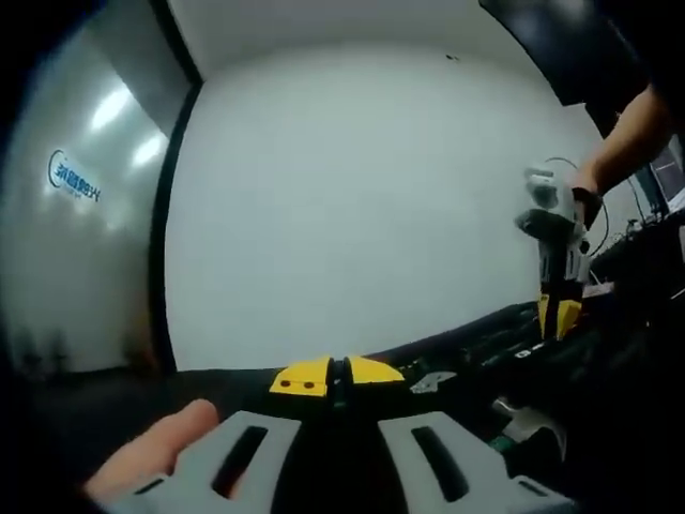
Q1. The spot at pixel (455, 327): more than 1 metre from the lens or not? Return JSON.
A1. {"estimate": false}

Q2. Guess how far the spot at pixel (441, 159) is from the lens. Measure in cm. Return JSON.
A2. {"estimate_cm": 76.6}

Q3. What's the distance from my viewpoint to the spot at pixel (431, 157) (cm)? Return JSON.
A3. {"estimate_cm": 76.5}

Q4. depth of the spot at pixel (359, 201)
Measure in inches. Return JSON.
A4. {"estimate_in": 28.0}

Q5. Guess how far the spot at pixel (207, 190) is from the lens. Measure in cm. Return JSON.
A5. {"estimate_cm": 71.1}

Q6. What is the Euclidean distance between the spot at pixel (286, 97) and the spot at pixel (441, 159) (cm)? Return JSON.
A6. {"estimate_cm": 73.5}

